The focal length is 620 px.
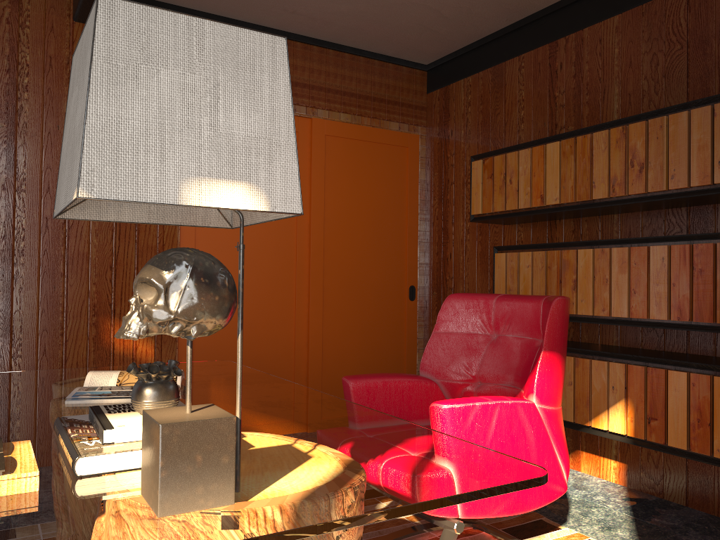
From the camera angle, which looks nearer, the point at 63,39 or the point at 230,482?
the point at 230,482

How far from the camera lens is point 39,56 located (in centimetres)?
325

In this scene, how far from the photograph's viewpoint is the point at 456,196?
4.24 meters

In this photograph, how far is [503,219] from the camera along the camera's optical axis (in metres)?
3.50

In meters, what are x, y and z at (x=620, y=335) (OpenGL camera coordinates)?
(1.31, -0.33, -3.12)

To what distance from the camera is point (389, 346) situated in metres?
4.39

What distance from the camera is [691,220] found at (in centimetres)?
282

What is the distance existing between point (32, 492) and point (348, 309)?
3.22 meters

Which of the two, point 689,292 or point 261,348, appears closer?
point 689,292

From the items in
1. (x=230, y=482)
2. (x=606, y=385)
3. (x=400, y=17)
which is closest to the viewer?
(x=230, y=482)

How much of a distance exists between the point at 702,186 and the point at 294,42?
8.54 feet

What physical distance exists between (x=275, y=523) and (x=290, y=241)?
3.19m

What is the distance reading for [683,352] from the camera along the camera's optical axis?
2.84m

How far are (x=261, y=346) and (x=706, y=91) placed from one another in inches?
109

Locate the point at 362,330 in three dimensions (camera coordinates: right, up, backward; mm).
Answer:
(17, -417, -4273)

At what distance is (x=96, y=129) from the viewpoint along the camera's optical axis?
2.64ft

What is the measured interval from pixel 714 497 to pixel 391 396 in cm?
159

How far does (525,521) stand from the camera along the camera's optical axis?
2.61m

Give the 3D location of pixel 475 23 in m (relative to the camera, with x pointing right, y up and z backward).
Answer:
(0.70, 1.50, -3.80)

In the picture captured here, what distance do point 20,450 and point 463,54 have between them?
3763mm

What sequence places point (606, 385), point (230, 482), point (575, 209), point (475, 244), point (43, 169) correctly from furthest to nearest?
point (475, 244) → point (43, 169) → point (575, 209) → point (606, 385) → point (230, 482)

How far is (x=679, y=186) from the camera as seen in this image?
2542mm

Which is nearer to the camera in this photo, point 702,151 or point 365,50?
point 702,151
